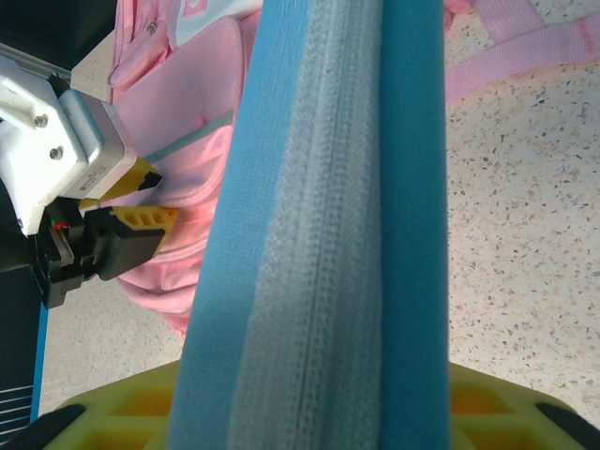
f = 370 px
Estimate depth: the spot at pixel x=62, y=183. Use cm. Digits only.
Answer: 18.2
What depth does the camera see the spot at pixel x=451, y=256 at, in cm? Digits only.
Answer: 23.8
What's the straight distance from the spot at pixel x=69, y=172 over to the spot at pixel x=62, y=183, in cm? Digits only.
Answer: 0.8
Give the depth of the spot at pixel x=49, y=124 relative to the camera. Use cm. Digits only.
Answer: 17.4
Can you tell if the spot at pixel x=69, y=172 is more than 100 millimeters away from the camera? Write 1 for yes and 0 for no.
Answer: 1
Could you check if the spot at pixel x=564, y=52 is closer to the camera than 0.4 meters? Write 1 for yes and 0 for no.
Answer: 1
